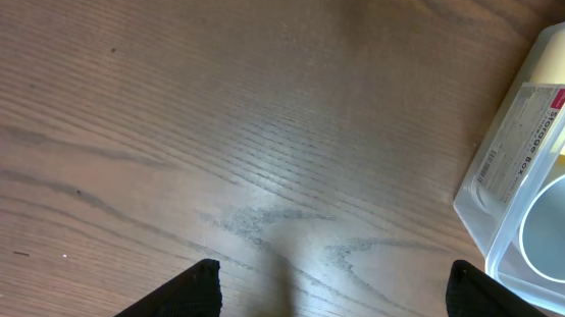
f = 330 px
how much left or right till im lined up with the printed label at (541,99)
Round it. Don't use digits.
right by fourteen centimetres

